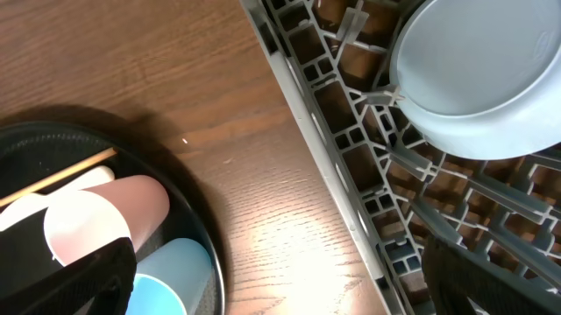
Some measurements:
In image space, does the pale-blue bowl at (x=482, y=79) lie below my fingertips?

no

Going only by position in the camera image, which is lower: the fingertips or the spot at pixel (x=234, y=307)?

the spot at pixel (x=234, y=307)

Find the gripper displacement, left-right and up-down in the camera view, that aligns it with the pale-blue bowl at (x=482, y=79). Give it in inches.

right: 4.4 inches; up: 1.8 inches

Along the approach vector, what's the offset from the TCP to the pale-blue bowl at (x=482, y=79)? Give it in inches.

3.4 inches

